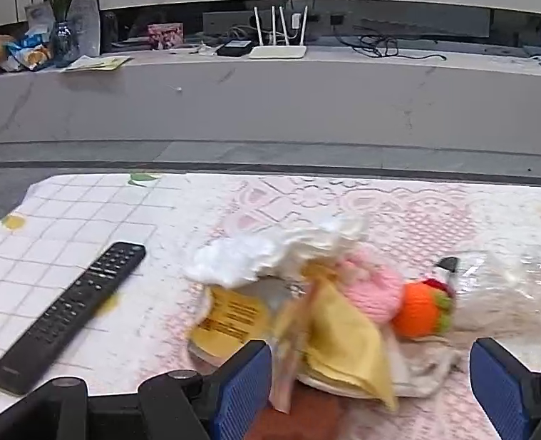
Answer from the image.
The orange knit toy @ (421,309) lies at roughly 1.2 feet from the camera.
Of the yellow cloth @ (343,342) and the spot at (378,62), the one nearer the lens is the yellow cloth @ (343,342).
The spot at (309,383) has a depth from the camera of 1.1 feet.
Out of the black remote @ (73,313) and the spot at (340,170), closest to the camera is the black remote @ (73,313).
